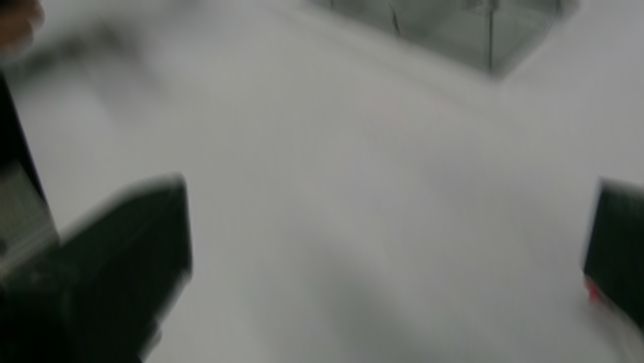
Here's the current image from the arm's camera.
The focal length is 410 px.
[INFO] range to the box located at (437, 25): 20.2 centimetres
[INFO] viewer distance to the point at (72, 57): 36.2 centimetres
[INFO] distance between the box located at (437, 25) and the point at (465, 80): 3.2 centimetres
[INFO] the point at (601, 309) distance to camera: 13.1 centimetres
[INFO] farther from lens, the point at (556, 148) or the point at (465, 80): The point at (465, 80)
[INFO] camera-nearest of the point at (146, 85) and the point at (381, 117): The point at (381, 117)
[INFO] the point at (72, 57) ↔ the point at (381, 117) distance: 29.9 centimetres
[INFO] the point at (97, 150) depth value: 26.8 centimetres
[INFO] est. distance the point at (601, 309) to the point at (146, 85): 29.6 centimetres
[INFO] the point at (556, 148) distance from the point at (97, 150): 26.2 centimetres
